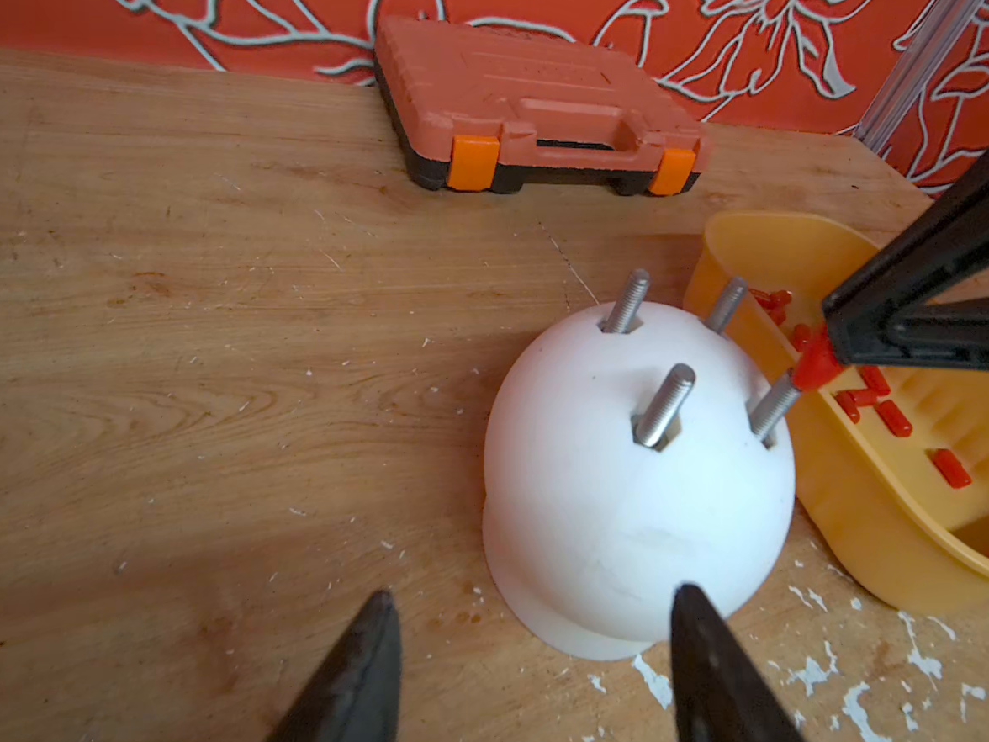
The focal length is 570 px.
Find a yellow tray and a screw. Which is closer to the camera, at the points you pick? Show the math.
Yellow tray: at (937, 547), depth ≈ 24.0 cm
Screw: at (651, 424), depth ≈ 16.7 cm
Depths: 16.7 < 24.0
Closer to the camera: screw
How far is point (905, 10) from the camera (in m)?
0.737
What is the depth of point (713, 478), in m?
0.171
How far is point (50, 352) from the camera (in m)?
0.256
